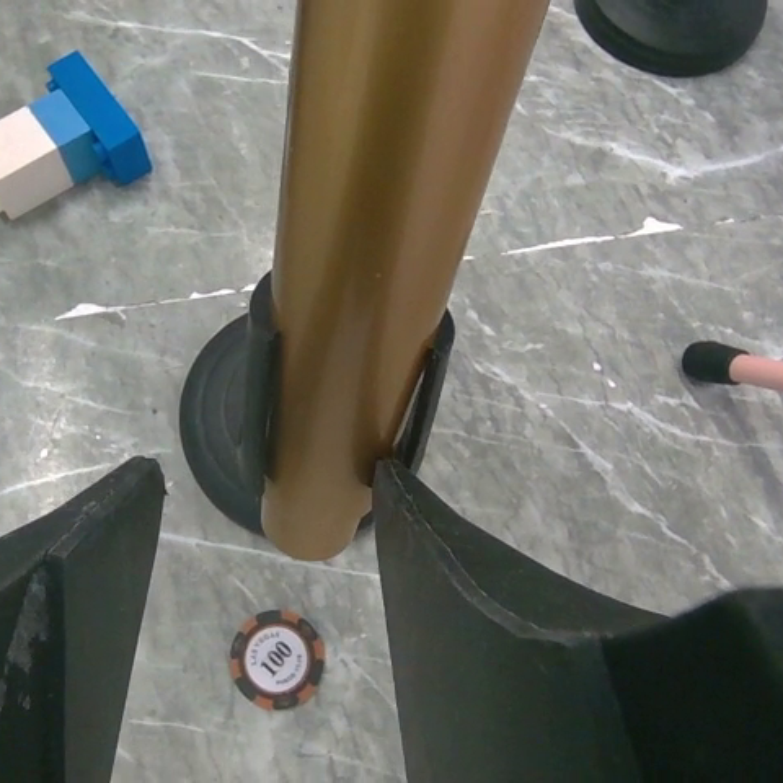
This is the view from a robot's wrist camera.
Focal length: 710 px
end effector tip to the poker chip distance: 177 mm
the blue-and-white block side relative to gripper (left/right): Left
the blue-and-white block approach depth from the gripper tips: 237 mm
